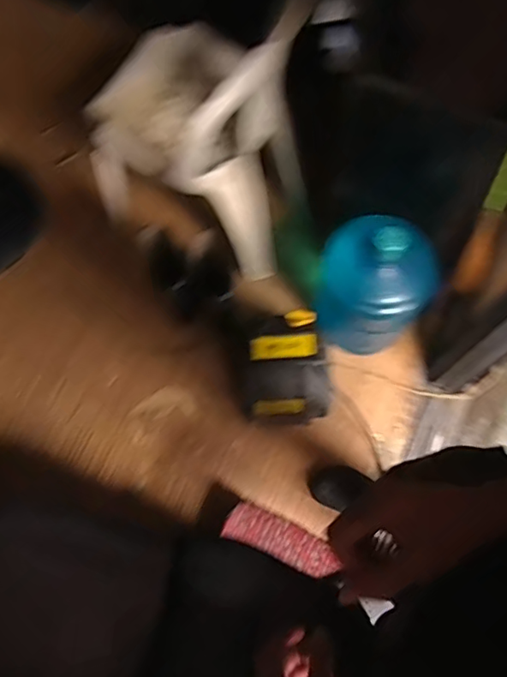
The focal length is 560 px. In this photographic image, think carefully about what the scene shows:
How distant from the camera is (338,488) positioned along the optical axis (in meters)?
1.42

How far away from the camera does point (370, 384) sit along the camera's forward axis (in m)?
1.51

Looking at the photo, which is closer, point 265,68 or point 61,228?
point 265,68

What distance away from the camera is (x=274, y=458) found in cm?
143.8

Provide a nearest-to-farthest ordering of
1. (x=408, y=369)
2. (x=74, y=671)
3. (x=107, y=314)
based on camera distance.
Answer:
1. (x=74, y=671)
2. (x=408, y=369)
3. (x=107, y=314)

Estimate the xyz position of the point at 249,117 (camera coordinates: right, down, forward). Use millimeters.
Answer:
(-6, -438, 1186)

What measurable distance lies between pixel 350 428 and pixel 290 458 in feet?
0.57

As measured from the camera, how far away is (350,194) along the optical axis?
136.4 centimetres

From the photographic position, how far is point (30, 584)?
958 mm

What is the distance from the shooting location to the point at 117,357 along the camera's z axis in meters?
1.59

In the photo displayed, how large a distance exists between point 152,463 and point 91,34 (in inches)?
52.20

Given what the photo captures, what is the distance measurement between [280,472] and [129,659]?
615 millimetres

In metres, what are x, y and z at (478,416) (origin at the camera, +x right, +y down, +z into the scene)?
(0.620, 0.216, 1.496)

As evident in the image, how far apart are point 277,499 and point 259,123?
87.8 cm

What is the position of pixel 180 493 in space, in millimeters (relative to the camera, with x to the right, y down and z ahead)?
(-185, 390, 1387)

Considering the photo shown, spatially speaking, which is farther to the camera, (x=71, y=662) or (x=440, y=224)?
(x=440, y=224)

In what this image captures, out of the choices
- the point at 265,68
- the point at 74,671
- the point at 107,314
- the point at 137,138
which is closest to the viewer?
the point at 74,671

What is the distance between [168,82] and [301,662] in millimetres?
1190

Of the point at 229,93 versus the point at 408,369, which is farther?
the point at 408,369

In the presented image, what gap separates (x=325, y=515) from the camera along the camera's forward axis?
140.3cm

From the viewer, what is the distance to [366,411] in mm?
1518

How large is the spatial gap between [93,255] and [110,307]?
0.15 metres

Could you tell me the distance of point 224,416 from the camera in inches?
57.39
